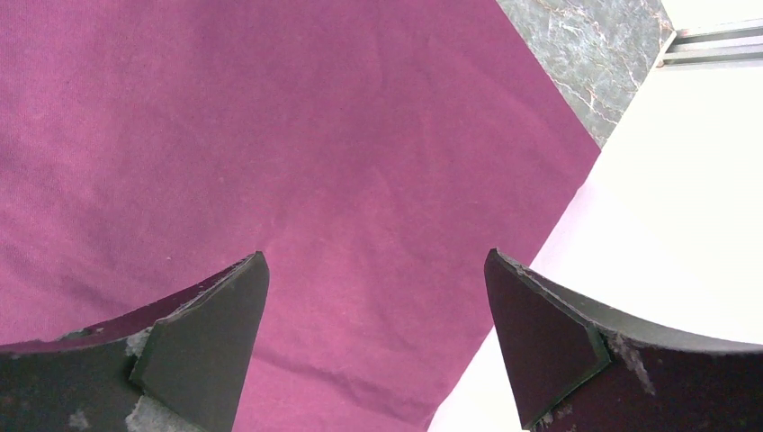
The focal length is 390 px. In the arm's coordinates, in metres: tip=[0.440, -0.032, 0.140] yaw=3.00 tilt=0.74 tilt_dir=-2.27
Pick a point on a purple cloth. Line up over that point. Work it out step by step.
Purple cloth: pixel (348, 135)
Spot straight below the gripper: (295, 196)
Offset right in the image: about 0.038 m
Offset up in the image: about 0.039 m
Image right, in the arm's axes = (cos(yaw), sin(yaw)) = (cos(3.00), sin(3.00)) = (-0.990, 0.141)
Image up, in the arm's axes = (-sin(yaw), cos(yaw)) = (-0.141, -0.990)
Move = offset right * image right + offset up * image up = 0.038 * (-0.990, 0.141) + 0.039 * (-0.141, -0.990) = (-0.043, -0.033) m
Goal = tip + move = (0.440, -0.032) + (-0.043, -0.033) = (0.397, -0.065) m
Length of the move = sqrt((-0.043)^2 + (-0.033)^2) = 0.054 m
Lined up before the move (within 0.02 m)? 0.054 >= 0.02, so no
